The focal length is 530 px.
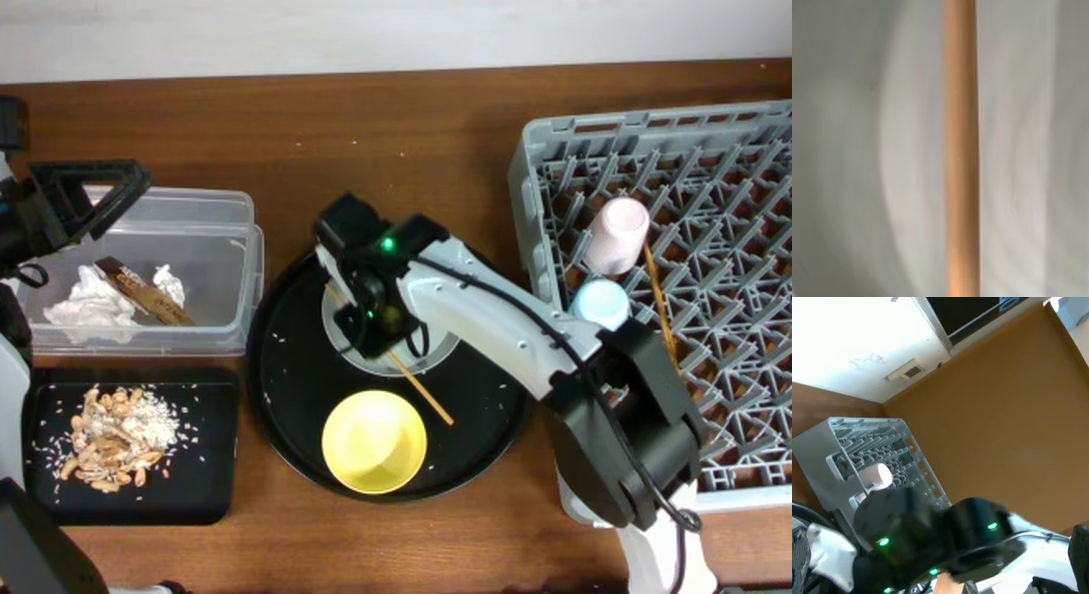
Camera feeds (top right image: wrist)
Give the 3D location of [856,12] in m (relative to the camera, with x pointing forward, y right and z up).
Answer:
(0.112, -0.018, 0.029)

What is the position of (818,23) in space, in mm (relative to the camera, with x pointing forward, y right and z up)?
(114, -26, 27)

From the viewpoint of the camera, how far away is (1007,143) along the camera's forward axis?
0.121 meters

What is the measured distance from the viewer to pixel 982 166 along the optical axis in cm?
12.2

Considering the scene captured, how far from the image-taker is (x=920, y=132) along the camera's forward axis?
4.71 inches

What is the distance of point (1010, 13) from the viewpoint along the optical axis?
0.113m

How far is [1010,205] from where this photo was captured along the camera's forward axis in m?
0.125

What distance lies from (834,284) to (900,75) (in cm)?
5.8

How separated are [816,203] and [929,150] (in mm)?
31

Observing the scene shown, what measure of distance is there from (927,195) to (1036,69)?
0.127 feet

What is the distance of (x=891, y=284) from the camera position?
13.4 cm

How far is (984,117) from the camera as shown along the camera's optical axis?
0.119 metres

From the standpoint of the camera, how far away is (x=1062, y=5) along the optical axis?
0.366 ft

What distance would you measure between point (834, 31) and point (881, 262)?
0.057m

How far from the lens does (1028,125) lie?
0.120 m

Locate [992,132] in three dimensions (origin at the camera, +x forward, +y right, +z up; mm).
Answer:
(120, 12, 4)

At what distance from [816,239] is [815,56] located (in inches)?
1.81
